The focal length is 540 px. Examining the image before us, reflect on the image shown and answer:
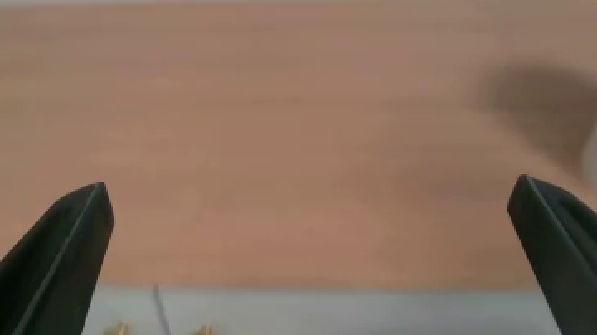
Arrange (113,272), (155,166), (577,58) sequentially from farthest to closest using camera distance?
(577,58)
(155,166)
(113,272)

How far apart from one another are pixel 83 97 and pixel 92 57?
3.77 inches

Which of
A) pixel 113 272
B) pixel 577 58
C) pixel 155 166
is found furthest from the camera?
pixel 577 58

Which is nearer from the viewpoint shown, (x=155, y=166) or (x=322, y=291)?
(x=322, y=291)

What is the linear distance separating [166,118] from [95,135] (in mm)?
71

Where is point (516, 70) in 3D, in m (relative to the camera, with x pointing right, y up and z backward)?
(0.246, 0.108, -0.636)

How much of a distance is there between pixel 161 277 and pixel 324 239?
0.407ft

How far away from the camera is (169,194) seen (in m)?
0.451

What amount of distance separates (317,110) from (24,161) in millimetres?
285

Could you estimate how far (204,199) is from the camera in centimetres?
44.6

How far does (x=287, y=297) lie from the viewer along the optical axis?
399mm

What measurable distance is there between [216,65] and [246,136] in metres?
0.155

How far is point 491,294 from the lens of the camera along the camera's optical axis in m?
0.393

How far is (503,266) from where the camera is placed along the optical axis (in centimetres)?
39.2

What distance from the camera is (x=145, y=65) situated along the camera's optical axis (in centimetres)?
63.8

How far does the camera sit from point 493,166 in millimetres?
487

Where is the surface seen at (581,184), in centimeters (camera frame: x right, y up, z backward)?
(23.7, -1.6, -46.5)

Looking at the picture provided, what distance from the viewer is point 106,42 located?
2.255 feet

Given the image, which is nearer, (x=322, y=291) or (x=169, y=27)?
(x=322, y=291)

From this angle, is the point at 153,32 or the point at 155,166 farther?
the point at 153,32

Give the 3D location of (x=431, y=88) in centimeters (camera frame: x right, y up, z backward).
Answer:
(14.2, 8.3, -59.9)

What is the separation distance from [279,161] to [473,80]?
259 millimetres

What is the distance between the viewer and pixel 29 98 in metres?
0.576
